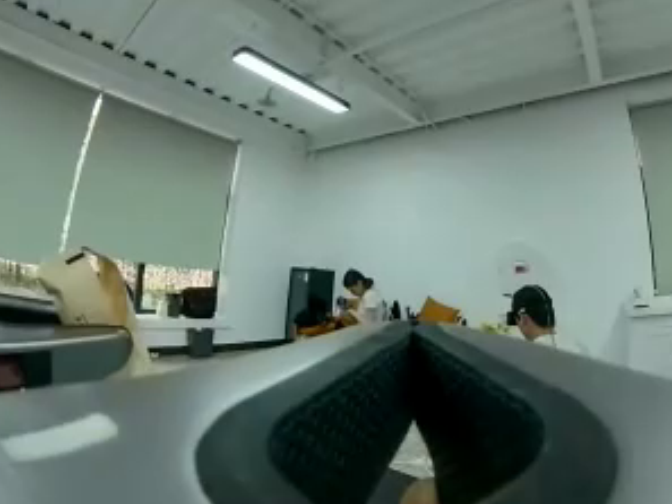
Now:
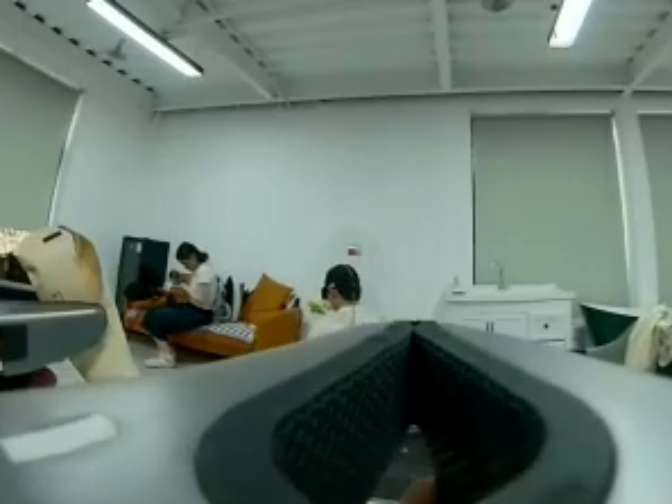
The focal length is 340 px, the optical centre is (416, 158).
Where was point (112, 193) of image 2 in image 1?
[277, 229]
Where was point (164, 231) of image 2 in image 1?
[328, 260]
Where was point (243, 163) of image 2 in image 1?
[398, 189]
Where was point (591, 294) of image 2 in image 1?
out of view
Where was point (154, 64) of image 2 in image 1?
[304, 106]
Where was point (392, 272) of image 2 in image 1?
[565, 287]
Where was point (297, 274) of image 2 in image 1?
[463, 295]
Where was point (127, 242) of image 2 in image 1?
[295, 273]
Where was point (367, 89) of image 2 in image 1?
[513, 97]
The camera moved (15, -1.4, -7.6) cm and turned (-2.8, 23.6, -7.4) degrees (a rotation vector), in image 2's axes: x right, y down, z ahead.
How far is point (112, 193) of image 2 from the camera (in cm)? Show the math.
Match in image 1: (277, 229)
Lens distortion: too large to triangulate
Depth ≈ 312.3 cm
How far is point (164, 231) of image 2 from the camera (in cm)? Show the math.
Match in image 1: (328, 260)
Lens distortion: too large to triangulate
Depth ≈ 331.9 cm
